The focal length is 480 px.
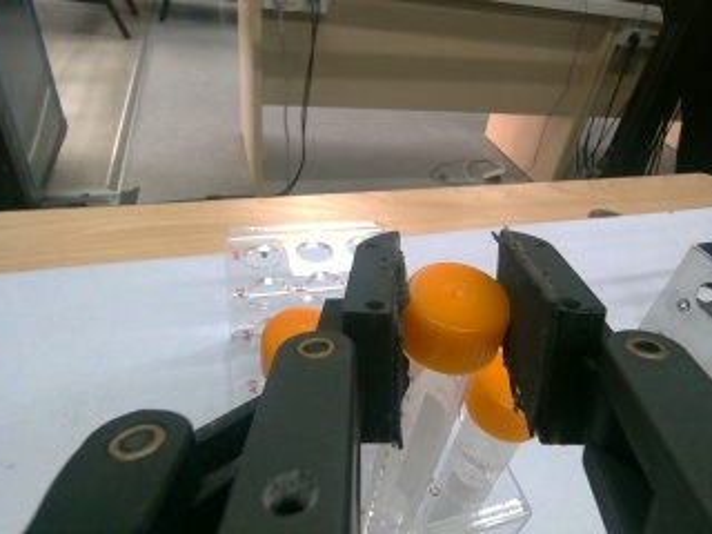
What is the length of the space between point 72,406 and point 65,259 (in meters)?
0.145

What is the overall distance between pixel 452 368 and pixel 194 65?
2887mm

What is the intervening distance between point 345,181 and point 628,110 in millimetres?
974

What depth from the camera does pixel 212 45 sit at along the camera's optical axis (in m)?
2.940

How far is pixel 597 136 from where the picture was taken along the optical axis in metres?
1.722

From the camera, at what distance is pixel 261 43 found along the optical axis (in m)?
1.332

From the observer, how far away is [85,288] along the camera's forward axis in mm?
298

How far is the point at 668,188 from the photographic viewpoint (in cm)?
54.6

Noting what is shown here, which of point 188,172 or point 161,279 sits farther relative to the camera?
point 188,172

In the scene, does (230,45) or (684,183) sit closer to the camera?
(684,183)

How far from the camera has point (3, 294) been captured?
28.8cm

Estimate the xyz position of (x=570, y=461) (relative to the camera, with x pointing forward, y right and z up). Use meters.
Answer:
(0.233, 0.108, -0.098)

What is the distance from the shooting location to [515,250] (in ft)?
0.318

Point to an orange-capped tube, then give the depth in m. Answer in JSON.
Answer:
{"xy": [455, 314], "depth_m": 0.093}

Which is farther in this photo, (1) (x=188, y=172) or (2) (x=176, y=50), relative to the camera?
(2) (x=176, y=50)

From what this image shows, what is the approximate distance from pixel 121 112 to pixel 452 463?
2.278 meters

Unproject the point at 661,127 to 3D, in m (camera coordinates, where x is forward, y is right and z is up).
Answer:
(1.336, 0.899, 0.409)

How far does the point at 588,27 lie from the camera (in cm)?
147.2
